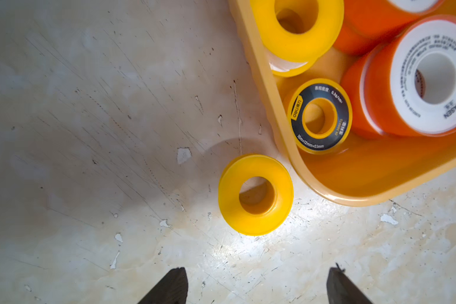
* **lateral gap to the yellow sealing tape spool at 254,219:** 0.3cm to the right.
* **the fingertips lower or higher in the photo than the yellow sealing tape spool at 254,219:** Lower.
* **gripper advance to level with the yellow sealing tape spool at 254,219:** 5.2cm.
